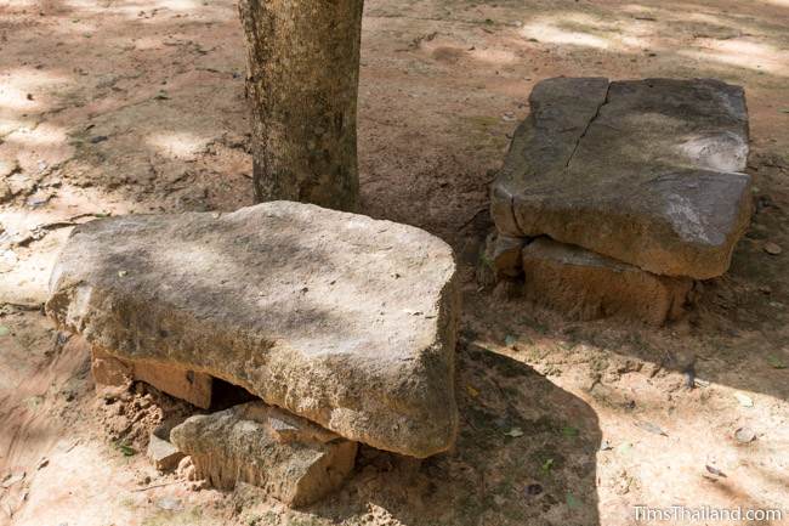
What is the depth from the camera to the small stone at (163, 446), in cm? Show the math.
Opposite edges: (165, 422), (165, 472)
True span parallel to the image plane ≈ 16.5 cm
Apparent span = 472 - 422 = 50 px
Focal length ≈ 820 px
Depth = focal length · true span / apparent span = 820 · 16.5 / 50 = 270.6 cm
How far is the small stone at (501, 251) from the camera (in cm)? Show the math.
Opposite edges: (507, 236), (497, 277)
True span parallel to the image plane ≈ 18.8 cm
Apparent span = √((507 - 497)² + (277 - 236)²) = 42 px
Depth = focal length · true span / apparent span = 820 · 18.8 / 42 = 367.0 cm
